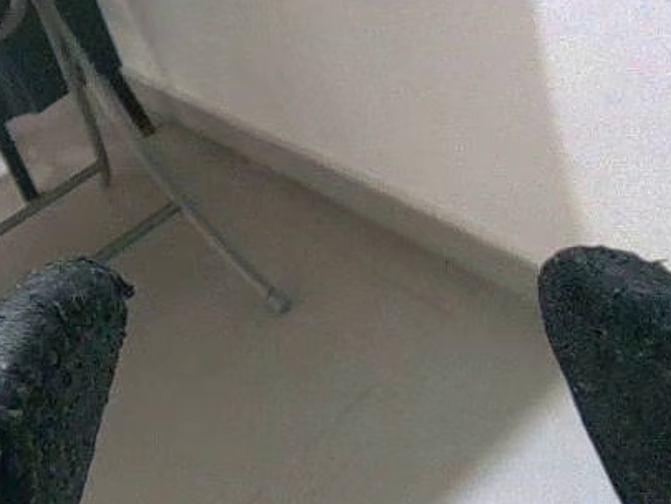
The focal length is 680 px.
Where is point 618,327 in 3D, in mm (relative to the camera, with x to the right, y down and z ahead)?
(33, 9, 82)

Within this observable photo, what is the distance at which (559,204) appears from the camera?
727 mm

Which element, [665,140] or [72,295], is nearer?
[72,295]

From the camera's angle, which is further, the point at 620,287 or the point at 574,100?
the point at 574,100

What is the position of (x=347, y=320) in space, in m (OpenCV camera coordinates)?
(0.015, 0.093, 0.920)

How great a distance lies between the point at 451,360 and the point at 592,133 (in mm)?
345

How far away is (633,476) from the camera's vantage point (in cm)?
8.2

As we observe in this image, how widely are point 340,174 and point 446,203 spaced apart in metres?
0.209

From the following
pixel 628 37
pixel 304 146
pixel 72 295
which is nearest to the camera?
pixel 72 295

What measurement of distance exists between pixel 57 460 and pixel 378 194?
0.920m

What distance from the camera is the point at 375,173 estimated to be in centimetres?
96.8

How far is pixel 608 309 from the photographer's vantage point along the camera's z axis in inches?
3.29

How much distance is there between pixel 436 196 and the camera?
0.890 metres

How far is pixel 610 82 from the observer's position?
1.865ft

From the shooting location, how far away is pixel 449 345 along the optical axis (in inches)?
33.88

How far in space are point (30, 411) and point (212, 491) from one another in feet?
2.691

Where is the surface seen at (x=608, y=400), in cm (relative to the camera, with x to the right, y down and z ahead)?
(3.4, 1.8, 8.5)

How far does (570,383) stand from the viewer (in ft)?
0.319

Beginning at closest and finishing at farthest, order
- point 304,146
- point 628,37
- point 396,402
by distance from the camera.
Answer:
point 628,37 < point 396,402 < point 304,146

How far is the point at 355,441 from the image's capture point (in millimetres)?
823

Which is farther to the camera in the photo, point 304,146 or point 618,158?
point 304,146

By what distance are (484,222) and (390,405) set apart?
0.255 m

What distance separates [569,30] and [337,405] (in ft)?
1.686
